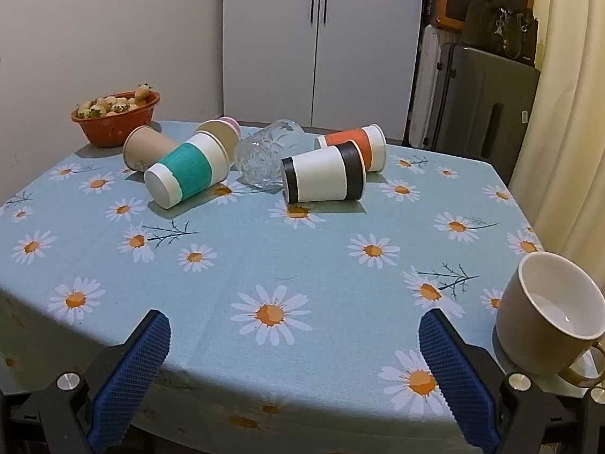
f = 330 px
Prompt: Estimate, in the real 3D scene, the distance from the grey suitcase @ <485, 95> to the beige mug @ <556, 337>.
[1] 65 centimeters [2] 22 centimeters [3] 111 centimeters [4] 38 centimeters
Response: [3]

Prompt: Looking at this photo, what's the depth of the beige mug @ <556, 337>?
[1] 17 centimeters [2] 23 centimeters [3] 12 centimeters
Response: [1]

Prompt: What's the biggest dimension of the teal-banded cup @ <199, 163>?
[1] 11 centimeters [2] 82 centimeters [3] 21 centimeters [4] 42 centimeters
Response: [1]

